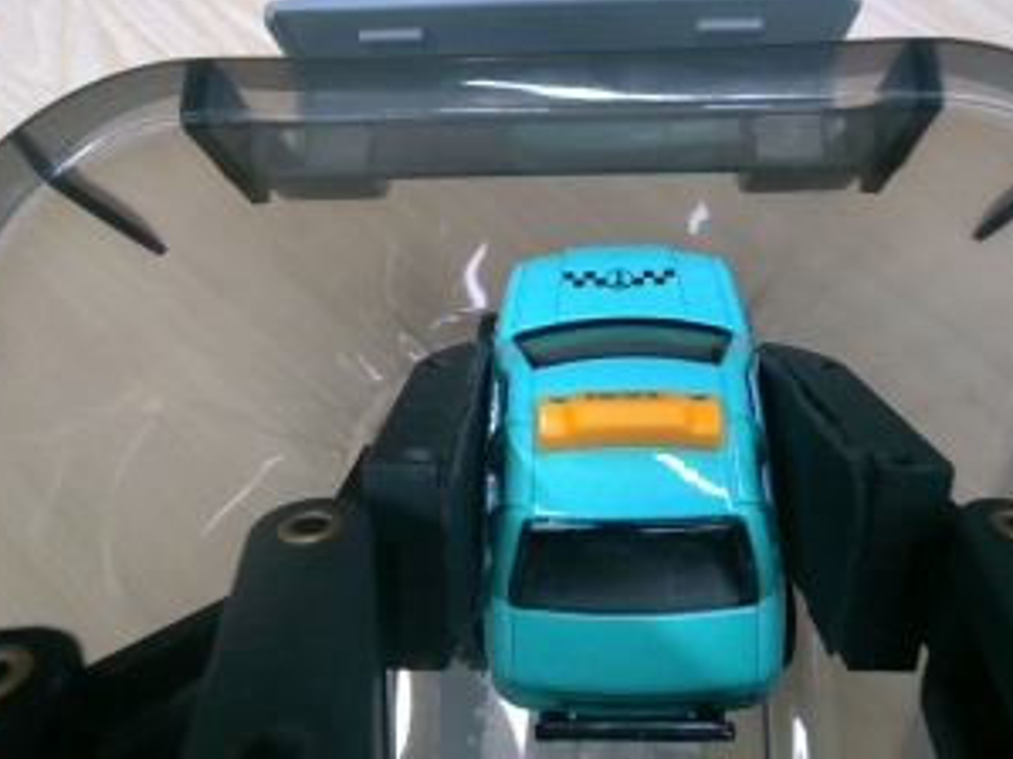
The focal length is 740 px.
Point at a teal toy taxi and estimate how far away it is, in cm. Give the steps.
Location: (635, 608)
Endpoints: (489, 487), (767, 487)
Apparent size = 767 - 489 = 278 px
Actual size: about 3.2 cm
Depth = focal length * actual size / apparent size = 740 * 3.2 / 278 = 8.5 cm
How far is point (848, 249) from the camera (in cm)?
22.2
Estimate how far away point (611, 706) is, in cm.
8.0
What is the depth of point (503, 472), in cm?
8.7
